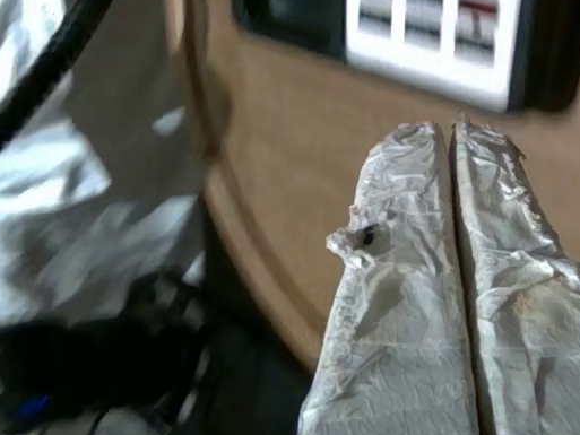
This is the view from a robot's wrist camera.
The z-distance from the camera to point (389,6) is 253 mm.
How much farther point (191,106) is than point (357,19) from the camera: 134 mm.
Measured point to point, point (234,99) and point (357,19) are 126 mm apart.
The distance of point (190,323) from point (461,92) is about 479 mm.
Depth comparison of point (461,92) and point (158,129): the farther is point (158,129).
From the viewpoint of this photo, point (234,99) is 380 mm away.
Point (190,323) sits 676 mm from the camera.
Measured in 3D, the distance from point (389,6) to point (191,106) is 172 mm.
